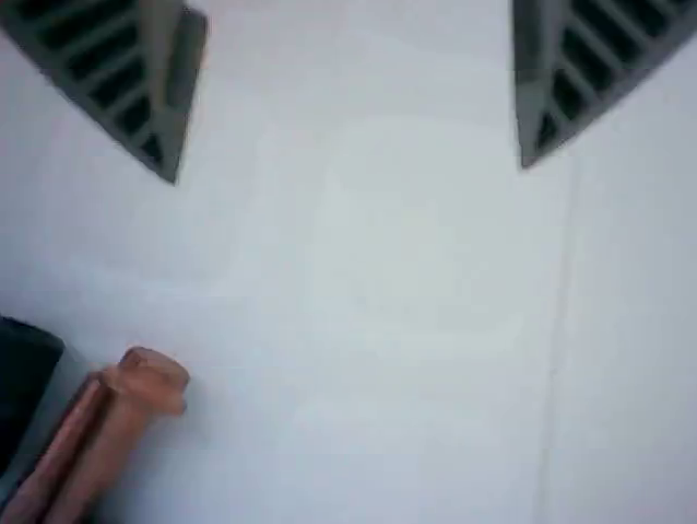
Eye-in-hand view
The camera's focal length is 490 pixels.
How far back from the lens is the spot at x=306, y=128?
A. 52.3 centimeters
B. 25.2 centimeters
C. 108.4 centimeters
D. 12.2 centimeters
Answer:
B.
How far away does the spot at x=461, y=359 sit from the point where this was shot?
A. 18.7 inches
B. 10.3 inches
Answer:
B.
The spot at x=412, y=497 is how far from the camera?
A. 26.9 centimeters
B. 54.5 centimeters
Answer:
A.
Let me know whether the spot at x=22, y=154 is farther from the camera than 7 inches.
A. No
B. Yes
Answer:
B.
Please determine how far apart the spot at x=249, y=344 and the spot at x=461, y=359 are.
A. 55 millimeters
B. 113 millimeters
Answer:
B.
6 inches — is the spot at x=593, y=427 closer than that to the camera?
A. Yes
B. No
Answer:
B.
